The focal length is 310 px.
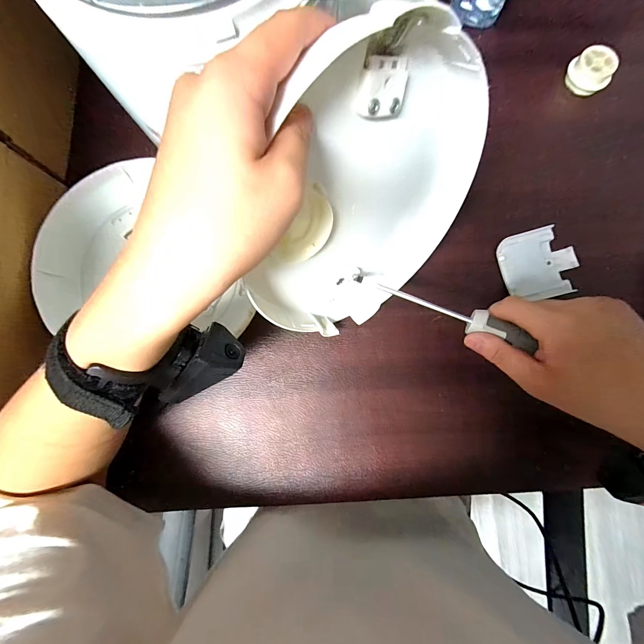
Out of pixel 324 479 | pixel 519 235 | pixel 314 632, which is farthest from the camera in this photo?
pixel 519 235

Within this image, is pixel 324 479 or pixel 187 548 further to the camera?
pixel 187 548

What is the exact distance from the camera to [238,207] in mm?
123

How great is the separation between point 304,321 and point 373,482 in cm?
17.1

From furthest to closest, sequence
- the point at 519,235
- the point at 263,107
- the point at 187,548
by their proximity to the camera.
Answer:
the point at 187,548
the point at 519,235
the point at 263,107

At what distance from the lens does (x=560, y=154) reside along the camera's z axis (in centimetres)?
34.6

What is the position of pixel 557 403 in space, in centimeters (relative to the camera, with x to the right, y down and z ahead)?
(15.9, 5.5, 20.3)

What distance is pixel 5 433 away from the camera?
191 millimetres

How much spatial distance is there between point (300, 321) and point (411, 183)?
6.02 inches

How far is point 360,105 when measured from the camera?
17.6cm

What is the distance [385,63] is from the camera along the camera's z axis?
16.9 centimetres

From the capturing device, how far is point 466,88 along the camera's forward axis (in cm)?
19.6

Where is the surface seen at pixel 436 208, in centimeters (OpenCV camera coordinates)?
(10.4, -10.3, 27.9)

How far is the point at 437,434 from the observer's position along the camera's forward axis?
0.300m

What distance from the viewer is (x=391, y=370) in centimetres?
31.1

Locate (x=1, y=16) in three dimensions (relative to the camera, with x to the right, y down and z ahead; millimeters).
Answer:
(-268, -256, 266)

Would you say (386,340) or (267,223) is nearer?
(267,223)

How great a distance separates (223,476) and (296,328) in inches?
6.51

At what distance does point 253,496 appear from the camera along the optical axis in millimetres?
293

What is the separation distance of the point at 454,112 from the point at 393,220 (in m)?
0.095

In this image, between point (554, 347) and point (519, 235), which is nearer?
point (554, 347)

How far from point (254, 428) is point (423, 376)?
0.176 m

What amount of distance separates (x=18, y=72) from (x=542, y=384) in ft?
1.656
